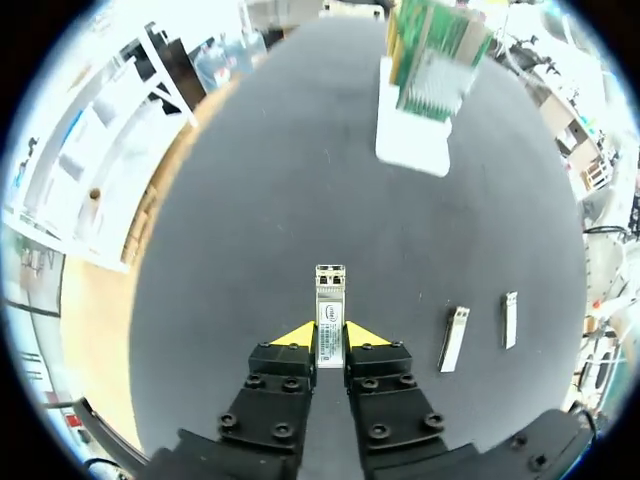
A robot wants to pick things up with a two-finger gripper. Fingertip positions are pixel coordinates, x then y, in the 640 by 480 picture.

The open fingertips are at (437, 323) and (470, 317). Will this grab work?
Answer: Yes

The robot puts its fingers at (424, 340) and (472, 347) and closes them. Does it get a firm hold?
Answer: Yes

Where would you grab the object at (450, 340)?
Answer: [[434, 339], [466, 339]]

